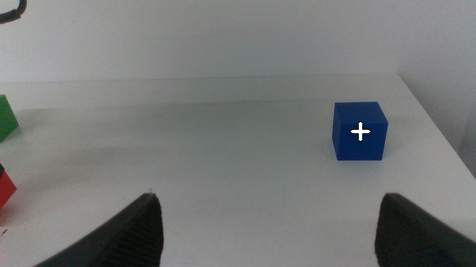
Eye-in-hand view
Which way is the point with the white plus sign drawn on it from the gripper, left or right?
Hmm, right.
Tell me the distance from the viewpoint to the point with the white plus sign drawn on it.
It's about 39.2 centimeters away.
